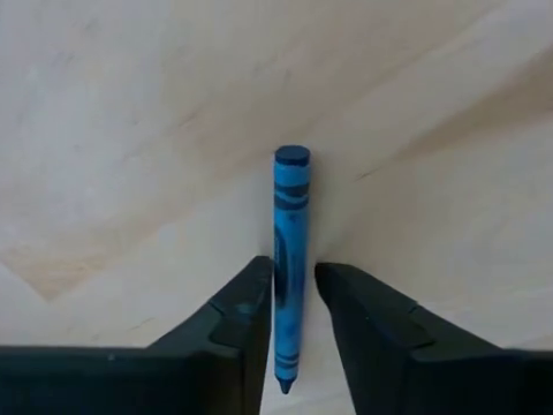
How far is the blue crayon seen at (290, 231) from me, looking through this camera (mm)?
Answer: 91 mm
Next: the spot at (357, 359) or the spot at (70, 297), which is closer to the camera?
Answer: The spot at (357, 359)
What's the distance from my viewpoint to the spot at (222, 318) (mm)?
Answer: 67 mm
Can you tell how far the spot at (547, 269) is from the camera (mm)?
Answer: 95 mm
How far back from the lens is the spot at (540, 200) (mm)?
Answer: 86 mm
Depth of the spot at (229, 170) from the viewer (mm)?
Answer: 94 mm
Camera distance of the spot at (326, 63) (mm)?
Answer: 78 mm
